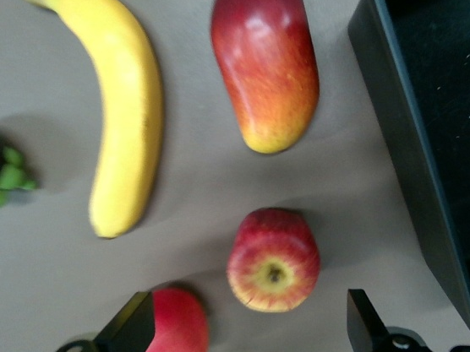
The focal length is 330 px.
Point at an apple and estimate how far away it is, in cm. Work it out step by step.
Pixel: (274, 258)
Endpoints: (228, 260), (319, 260)
Size in pixels = 319 - 228 = 91 px
Actual size: about 6.3 cm
Distance from the camera = focal length * actual size / size in pixels = 330 * 6.3 / 91 = 22.8 cm
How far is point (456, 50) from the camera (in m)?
0.240
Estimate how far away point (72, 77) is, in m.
0.248
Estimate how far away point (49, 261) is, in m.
0.285
